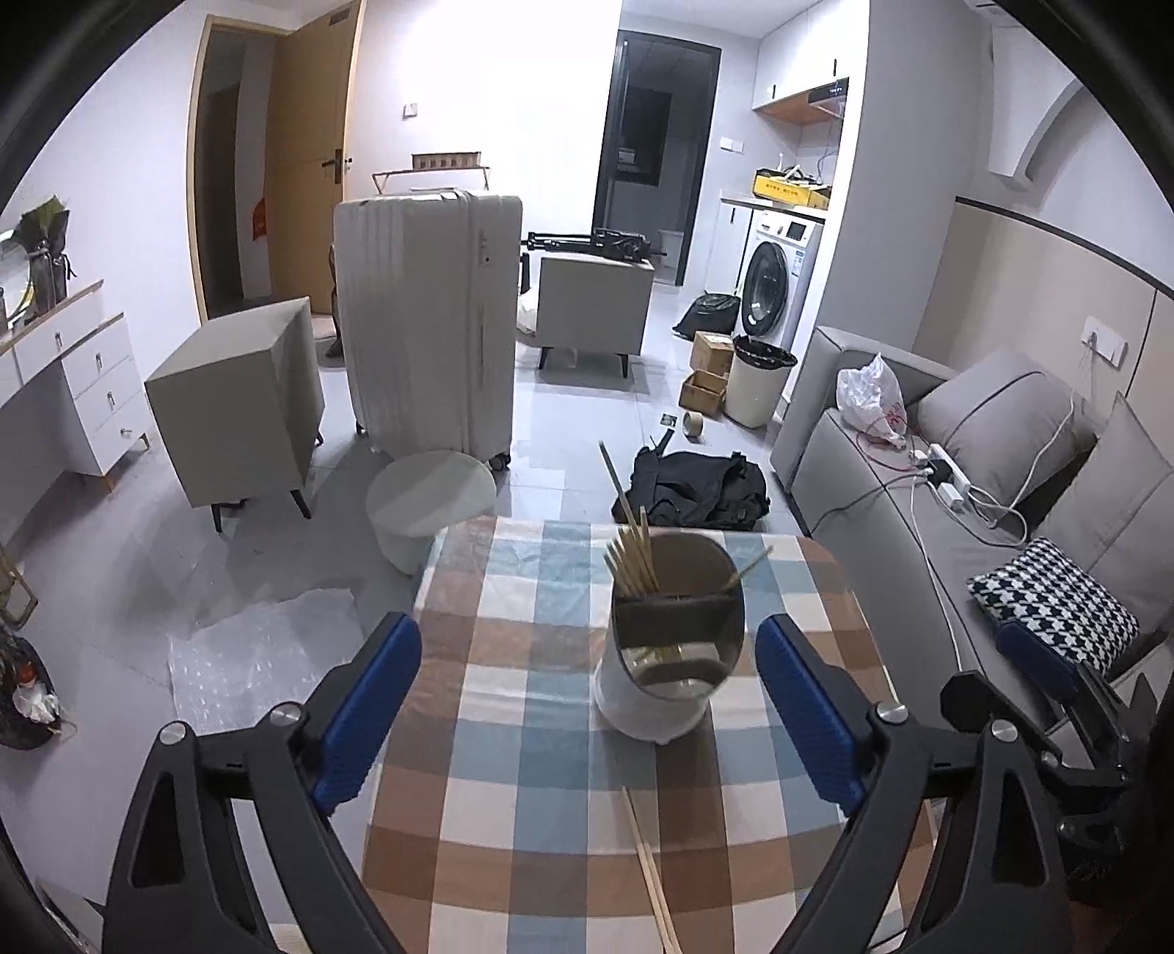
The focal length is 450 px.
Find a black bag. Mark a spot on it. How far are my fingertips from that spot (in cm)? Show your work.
Where the fingertips would meet: pixel (585, 619), depth ≈ 13.1 cm
Black bag: pixel (687, 488), depth ≈ 115.2 cm
Forward = object depth − fingertip depth = 115.2 − 13.1 = 102.1 cm
Right of the fingertips ≈ 26.2 cm
Down from the fingertips ≈ -6.8 cm
Straight-line distance = √(forward² + right² + down²) = √(102.1² + 26.2² + (-6.8)²) = 105.6 cm
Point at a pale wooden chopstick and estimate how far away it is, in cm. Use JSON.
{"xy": [654, 886], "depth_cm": 27.5}
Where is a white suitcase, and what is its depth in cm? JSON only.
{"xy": [425, 266], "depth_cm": 75.3}
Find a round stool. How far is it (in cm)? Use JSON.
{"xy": [422, 494], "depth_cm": 87.0}
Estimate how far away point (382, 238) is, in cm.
73.6
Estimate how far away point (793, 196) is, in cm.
157.3
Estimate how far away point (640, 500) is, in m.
1.107
